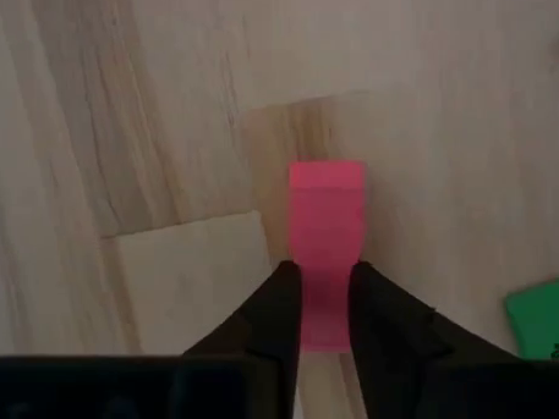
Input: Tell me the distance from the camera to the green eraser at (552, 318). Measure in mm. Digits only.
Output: 106
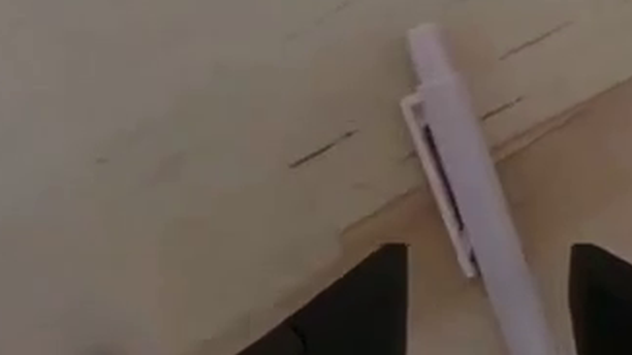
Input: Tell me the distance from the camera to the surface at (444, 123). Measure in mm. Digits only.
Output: 125
